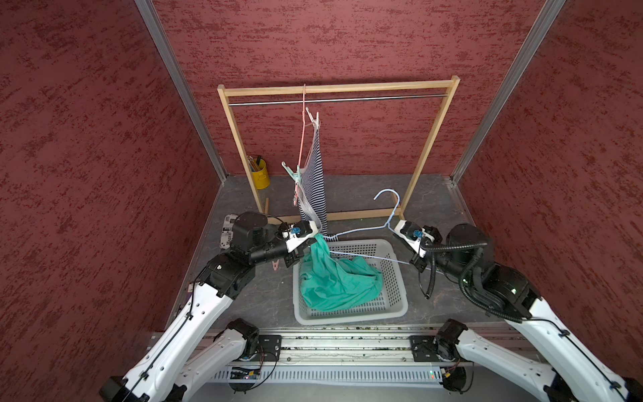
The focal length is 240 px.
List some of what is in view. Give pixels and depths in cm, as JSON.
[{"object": "mint clothespin lower striped", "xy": [296, 176], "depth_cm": 60.7}, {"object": "yellow pencil cup", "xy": [262, 181], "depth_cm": 112.3}, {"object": "pink wire hanger", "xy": [295, 200], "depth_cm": 59.2}]
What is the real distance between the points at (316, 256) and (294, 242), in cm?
11.0
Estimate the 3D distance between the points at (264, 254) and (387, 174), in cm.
85.5
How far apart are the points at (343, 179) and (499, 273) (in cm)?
84.3
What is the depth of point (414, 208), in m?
1.113
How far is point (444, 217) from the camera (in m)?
1.092
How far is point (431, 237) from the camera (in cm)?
55.3
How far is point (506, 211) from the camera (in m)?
0.920
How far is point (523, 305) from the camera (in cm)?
42.0
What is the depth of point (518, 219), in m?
0.860
